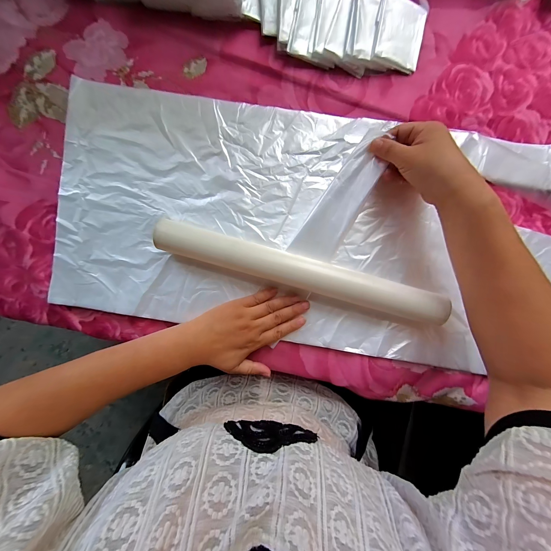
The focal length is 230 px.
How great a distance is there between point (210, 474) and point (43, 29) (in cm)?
58.2

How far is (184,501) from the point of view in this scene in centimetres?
17.9

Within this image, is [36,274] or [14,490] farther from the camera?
[36,274]

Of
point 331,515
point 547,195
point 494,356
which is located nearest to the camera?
point 331,515

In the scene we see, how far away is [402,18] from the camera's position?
30.3cm

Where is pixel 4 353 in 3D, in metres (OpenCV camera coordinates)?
(-1.099, 0.317, 0.950)

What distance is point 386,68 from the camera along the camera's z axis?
311 mm

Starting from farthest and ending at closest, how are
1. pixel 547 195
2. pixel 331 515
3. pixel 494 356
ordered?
pixel 547 195 > pixel 494 356 > pixel 331 515

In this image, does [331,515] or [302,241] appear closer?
[331,515]

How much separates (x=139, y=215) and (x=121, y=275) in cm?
8.6

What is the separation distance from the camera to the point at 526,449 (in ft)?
0.554

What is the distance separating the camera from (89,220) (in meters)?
0.320

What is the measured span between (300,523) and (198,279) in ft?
0.854

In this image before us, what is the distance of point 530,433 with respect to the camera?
174mm

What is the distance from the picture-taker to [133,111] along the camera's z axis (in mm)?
319

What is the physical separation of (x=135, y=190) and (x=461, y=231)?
39.4cm

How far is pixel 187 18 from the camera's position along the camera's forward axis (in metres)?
0.320

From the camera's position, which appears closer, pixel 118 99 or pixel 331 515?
pixel 331 515

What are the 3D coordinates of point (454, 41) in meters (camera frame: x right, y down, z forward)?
(0.238, -0.310, 0.310)

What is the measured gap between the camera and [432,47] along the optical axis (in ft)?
1.019

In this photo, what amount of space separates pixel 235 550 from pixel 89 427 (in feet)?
3.572

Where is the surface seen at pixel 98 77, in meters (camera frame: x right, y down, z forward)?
(-0.245, -0.275, 0.325)

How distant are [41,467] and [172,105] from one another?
0.419 meters
